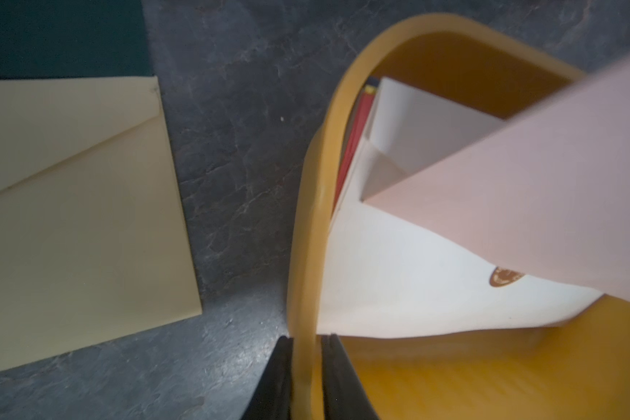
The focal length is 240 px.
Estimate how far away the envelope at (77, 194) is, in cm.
9.9
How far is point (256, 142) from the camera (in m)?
0.13
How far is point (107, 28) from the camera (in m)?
0.11
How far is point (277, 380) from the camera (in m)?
0.07
